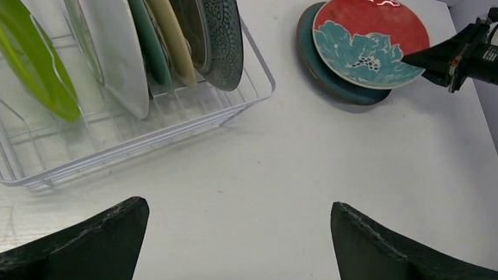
which way to nudge the arm for the white plate seen at (x=105, y=41), left or right
=> left
For the lime green plate seen at (x=27, y=46), what's the left/right correction for the gripper (centimeters)?
=> left by 22.0 centimeters
So how far away from us is the lime green plate seen at (x=27, y=46) in this picture (centimeters)?
=> 33.6 centimeters
Project the fingertip-to-white plate seen at (x=105, y=41) vector onto the approach axis: how long is it (centimeters)?
=> 18.4 centimeters
